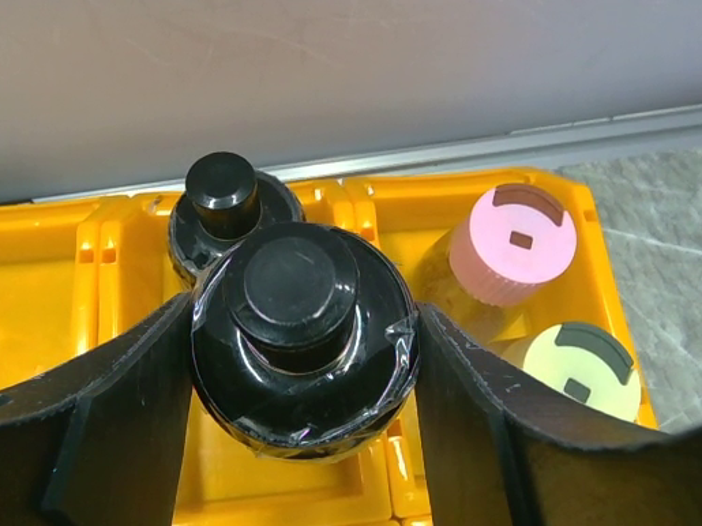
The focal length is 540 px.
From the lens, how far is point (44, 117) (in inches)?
11.99

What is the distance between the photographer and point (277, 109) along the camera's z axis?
13.33 inches

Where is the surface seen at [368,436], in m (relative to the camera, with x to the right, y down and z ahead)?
(0.004, 0.041, 0.127)

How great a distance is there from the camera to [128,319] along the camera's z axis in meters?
0.244

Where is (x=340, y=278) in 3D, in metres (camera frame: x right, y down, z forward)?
(-0.002, 0.003, 0.115)

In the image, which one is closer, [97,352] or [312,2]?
[97,352]

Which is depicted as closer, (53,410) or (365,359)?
(53,410)

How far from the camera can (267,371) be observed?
12.1 cm

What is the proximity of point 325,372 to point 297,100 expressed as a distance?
249 millimetres

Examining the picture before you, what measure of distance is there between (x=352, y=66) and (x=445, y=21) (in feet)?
0.189

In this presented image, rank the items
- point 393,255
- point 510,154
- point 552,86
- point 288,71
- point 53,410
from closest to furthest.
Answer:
1. point 53,410
2. point 288,71
3. point 393,255
4. point 552,86
5. point 510,154

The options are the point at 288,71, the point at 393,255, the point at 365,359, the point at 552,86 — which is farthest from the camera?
the point at 552,86

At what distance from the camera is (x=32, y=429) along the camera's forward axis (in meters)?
0.063

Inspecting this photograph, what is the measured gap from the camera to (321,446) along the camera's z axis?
0.400ft

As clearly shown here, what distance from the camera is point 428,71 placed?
1.077 ft

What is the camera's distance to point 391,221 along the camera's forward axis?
32.3cm

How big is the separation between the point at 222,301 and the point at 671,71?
0.395 m

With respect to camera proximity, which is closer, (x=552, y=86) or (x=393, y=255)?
(x=393, y=255)

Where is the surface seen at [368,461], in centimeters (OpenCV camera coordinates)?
(0.7, 8.1, 22.1)

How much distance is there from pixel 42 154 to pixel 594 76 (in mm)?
376

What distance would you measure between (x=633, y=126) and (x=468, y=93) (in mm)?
137

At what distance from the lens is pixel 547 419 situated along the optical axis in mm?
73

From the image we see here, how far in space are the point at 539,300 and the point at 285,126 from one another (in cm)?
19.5
